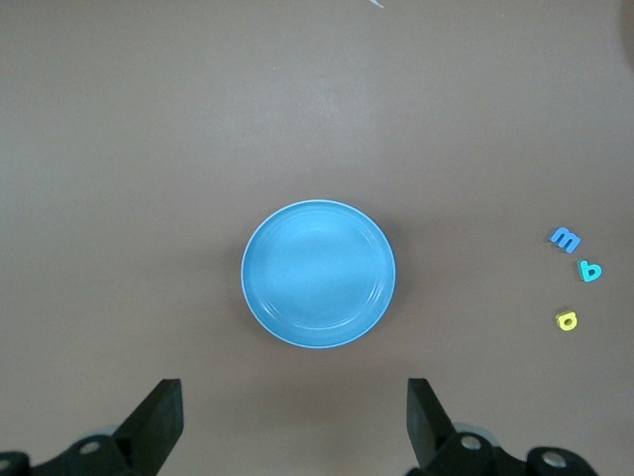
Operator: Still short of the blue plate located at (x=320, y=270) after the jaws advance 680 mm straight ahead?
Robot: No
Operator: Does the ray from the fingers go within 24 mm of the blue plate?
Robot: Yes
